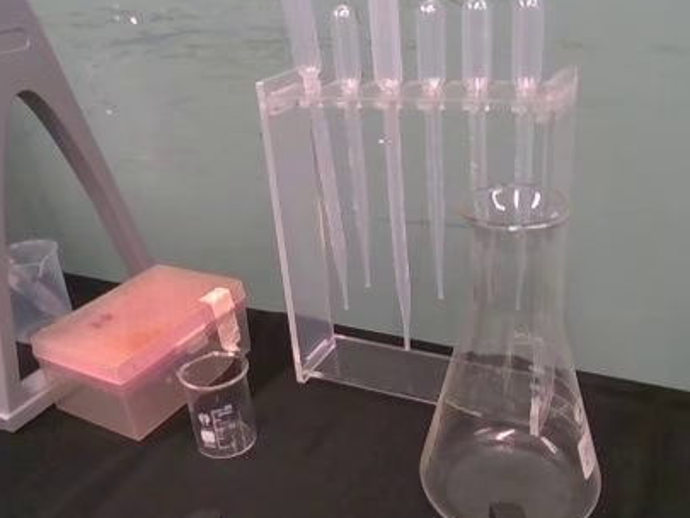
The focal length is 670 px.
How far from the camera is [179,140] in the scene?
2.785 feet

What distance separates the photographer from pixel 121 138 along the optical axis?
2.939 ft

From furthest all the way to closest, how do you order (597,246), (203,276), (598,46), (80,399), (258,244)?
(258,244), (597,246), (598,46), (203,276), (80,399)

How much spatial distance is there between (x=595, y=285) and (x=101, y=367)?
479mm

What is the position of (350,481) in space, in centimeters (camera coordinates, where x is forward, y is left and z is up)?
(34.6, -0.3, -11.7)

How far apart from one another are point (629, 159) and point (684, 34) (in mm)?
106

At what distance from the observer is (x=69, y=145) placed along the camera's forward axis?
43.7 centimetres

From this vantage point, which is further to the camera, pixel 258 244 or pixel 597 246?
pixel 258 244

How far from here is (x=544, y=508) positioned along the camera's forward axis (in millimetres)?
311

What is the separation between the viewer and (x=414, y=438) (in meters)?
0.37

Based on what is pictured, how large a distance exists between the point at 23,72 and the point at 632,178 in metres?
0.49

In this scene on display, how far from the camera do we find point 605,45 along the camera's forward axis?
57.3cm

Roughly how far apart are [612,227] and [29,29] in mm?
505

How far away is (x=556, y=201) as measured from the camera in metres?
0.27

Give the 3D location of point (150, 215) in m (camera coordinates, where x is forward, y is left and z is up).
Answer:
(0.932, 0.272, 0.060)

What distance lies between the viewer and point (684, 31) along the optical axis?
544mm

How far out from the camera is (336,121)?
419mm

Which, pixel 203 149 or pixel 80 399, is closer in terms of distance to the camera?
pixel 80 399

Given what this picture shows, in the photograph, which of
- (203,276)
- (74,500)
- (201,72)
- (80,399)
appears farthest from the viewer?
(201,72)

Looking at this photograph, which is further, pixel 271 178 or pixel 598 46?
pixel 598 46

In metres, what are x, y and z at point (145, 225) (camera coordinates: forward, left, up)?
(0.946, 0.284, 0.047)

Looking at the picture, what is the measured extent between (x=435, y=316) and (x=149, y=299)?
1.287 ft

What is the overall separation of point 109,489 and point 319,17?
51.0 cm
